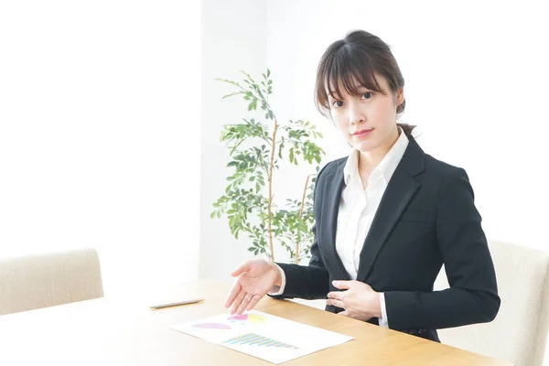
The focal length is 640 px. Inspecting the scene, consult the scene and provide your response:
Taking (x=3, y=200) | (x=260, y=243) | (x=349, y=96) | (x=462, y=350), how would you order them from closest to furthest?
1. (x=462, y=350)
2. (x=349, y=96)
3. (x=3, y=200)
4. (x=260, y=243)

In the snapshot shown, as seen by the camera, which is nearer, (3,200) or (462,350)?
(462,350)

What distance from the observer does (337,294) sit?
60.4 inches

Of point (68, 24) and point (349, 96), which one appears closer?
point (349, 96)

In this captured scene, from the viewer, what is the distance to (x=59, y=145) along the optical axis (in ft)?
9.78

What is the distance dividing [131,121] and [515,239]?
1935 millimetres

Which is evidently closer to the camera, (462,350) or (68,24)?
(462,350)

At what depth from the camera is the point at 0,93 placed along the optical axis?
2.78 meters

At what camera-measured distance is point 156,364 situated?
45.9 inches

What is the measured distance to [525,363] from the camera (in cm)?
164

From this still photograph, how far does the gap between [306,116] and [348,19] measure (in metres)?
0.64

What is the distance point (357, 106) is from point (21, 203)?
1867 millimetres

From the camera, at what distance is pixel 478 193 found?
293cm

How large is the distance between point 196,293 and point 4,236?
1.47 metres

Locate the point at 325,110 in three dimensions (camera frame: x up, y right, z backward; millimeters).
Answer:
(205, 143, -1794)

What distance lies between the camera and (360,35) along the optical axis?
167cm

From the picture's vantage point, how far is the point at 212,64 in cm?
376

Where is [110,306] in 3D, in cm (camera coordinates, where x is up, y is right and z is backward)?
(-31, -41, -159)

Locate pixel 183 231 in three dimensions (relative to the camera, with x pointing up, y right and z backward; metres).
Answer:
(-0.27, -0.50, -3.52)

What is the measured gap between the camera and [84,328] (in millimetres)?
1414

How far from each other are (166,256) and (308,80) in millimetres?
1329

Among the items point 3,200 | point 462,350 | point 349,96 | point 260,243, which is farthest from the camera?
point 260,243

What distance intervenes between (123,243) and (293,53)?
61.1 inches
